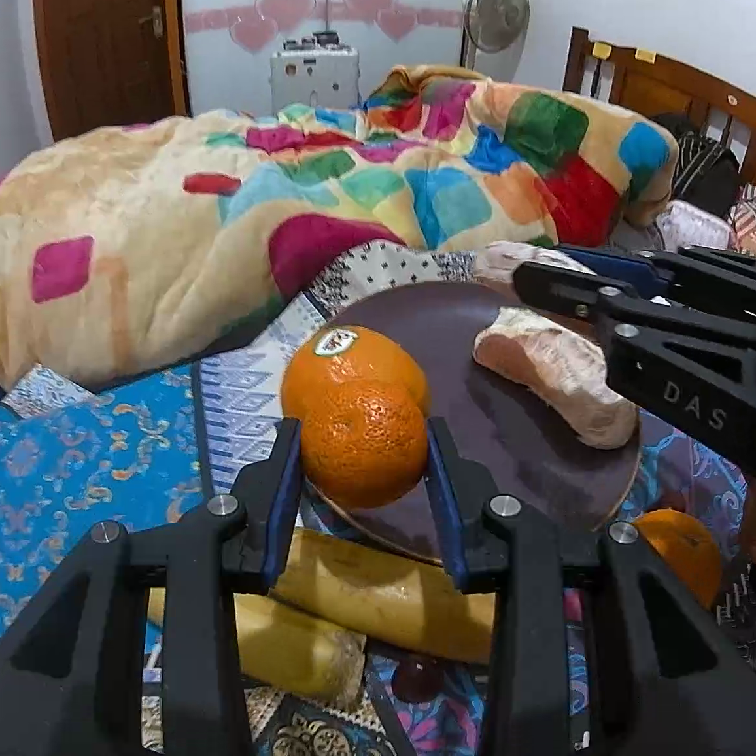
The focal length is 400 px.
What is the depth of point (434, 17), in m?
1.61
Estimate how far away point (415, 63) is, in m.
1.75
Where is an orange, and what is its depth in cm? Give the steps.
Position in the image: (362, 444)
Edges: (301, 447), (426, 440)
Span in the image = √((426 − 301)² + (447 − 440)²) = 125 px
True span ≈ 3.4 cm
Depth = focal length × true span ÷ span in the image = 400 × 3.4 ÷ 125 = 10.9 cm
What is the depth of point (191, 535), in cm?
6.6
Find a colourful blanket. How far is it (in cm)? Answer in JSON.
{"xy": [122, 246], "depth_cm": 39.1}
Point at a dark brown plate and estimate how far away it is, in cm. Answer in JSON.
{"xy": [500, 426], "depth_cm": 20.4}
